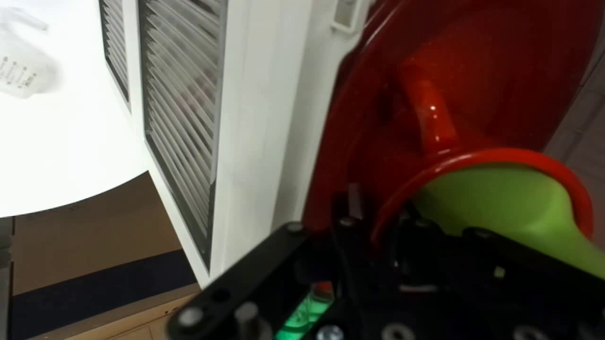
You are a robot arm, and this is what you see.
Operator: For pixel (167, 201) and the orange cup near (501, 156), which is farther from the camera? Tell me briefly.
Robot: pixel (167, 201)
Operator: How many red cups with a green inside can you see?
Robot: There is one red cup with a green inside.
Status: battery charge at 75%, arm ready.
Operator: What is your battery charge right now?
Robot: My battery charge is at 75%.
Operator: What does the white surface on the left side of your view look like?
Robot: It is a plain, bright white surface with a curved edge.
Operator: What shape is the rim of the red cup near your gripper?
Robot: The rim is round, and it looks like an oval from this angle.
